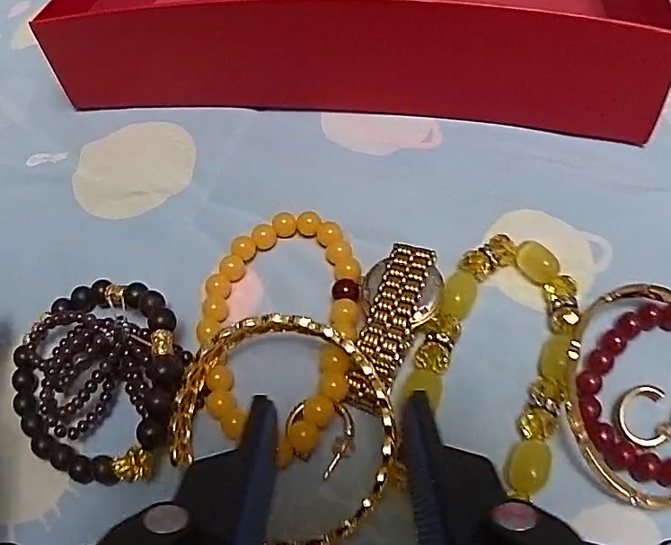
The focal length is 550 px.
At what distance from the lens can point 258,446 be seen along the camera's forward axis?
0.10 metres

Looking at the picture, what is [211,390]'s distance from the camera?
143mm

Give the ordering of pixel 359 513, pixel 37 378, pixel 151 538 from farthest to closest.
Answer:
pixel 37 378
pixel 359 513
pixel 151 538

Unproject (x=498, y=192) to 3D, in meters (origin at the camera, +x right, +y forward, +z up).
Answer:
(0.053, 0.173, 0.026)

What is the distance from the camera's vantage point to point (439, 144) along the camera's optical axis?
0.19m

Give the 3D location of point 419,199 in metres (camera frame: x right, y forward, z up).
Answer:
(0.026, 0.175, 0.023)

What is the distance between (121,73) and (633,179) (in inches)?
7.72

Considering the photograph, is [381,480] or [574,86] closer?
[381,480]

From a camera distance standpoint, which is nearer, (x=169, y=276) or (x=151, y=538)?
(x=151, y=538)

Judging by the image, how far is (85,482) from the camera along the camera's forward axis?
13.3cm

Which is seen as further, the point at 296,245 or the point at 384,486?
the point at 296,245

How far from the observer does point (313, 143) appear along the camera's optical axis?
0.636 ft

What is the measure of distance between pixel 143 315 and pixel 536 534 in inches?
4.90

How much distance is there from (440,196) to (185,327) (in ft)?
0.29

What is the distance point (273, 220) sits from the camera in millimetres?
170

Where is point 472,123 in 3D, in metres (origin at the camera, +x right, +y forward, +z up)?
(0.049, 0.192, 0.054)

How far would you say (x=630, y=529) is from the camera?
4.46 inches

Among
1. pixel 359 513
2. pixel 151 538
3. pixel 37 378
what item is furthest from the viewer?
pixel 37 378

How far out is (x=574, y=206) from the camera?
16.8 cm

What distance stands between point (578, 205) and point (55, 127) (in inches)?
8.41

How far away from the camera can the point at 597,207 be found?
16.7 centimetres

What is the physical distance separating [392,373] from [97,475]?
84mm

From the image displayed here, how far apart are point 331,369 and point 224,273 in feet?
0.15
